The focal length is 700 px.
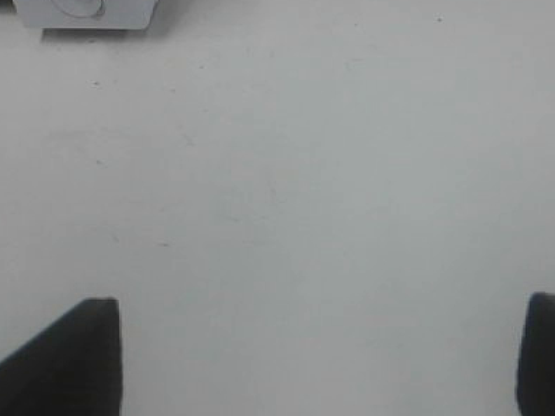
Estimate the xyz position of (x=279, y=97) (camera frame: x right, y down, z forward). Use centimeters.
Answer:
(0.1, -7.9, 49.7)

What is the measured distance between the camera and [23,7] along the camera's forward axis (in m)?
0.509

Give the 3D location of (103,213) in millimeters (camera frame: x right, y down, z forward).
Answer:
(-108, 3, 443)

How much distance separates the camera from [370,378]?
37.0 cm

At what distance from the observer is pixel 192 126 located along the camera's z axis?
0.483 m

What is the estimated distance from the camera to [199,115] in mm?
489

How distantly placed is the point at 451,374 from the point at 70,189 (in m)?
0.258

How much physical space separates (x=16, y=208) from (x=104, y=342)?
362 millimetres

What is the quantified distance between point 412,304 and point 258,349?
8.9cm

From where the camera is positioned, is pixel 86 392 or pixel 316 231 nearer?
pixel 86 392

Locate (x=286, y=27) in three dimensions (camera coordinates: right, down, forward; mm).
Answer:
(7, -142, 544)

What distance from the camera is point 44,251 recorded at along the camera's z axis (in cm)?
42.9

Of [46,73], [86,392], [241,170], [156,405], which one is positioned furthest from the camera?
[46,73]

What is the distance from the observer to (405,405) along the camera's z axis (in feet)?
1.186

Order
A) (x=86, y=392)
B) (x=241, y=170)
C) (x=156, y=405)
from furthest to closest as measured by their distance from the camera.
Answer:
(x=241, y=170) → (x=156, y=405) → (x=86, y=392)

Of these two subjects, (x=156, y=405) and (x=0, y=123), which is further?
(x=0, y=123)

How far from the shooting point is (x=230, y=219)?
0.435 metres

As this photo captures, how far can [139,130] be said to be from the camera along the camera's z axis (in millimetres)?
483

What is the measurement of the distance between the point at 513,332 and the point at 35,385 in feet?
1.100

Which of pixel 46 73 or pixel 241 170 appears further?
pixel 46 73

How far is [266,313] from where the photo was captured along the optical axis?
39.6cm

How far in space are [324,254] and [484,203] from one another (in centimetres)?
10.8

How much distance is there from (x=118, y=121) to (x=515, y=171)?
0.885ft
